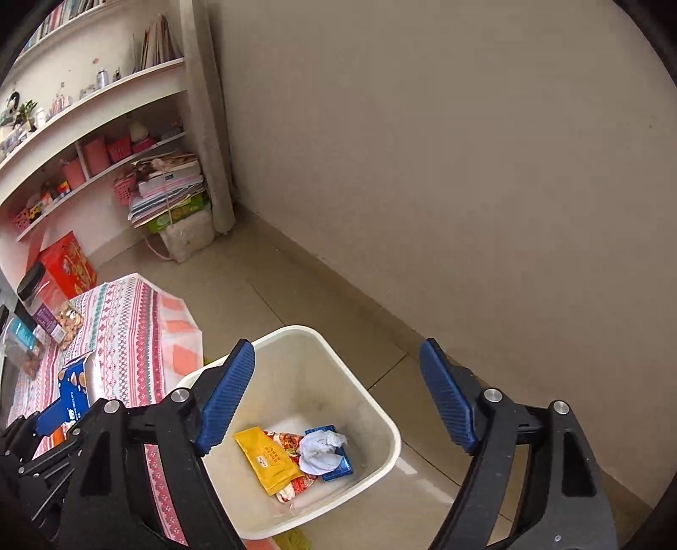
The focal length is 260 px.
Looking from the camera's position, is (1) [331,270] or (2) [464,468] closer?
(2) [464,468]

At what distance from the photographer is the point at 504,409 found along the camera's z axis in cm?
6.4

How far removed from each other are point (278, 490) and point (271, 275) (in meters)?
0.636

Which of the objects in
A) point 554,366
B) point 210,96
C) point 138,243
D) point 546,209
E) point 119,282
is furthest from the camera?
point 138,243

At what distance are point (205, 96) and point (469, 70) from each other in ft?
2.700

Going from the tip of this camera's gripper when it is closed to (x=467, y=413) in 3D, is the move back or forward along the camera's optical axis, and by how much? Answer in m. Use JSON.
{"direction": "back", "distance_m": 0.062}

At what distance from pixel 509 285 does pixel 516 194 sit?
0.447 ft

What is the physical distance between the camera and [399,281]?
518 millimetres

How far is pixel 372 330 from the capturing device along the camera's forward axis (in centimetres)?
64.9

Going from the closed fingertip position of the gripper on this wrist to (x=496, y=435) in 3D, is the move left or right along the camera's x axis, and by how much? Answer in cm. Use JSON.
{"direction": "right", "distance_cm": 4.4}

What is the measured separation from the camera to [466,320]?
41.9cm

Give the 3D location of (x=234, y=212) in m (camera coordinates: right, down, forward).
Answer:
(-0.459, -0.281, 1.062)

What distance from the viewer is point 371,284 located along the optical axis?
598 mm

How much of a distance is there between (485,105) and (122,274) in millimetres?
1352

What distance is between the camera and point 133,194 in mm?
748

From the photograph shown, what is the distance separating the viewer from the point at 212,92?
0.668m

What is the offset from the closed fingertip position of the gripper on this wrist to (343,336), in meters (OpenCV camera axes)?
(0.011, 0.115, 0.514)

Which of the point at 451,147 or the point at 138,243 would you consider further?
the point at 138,243

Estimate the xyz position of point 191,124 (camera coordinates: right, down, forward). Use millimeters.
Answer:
(-529, -547, 710)

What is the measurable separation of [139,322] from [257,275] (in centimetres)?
47.7

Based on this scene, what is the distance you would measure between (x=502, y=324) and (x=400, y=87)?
402mm

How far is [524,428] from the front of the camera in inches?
2.27

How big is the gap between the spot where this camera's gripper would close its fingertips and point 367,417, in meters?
0.201

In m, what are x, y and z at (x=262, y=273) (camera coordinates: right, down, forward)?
(-0.254, -0.009, 0.839)

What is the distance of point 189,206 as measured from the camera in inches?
33.16

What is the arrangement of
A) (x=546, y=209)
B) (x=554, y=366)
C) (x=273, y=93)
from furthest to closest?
1. (x=273, y=93)
2. (x=554, y=366)
3. (x=546, y=209)

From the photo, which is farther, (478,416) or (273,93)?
(273,93)
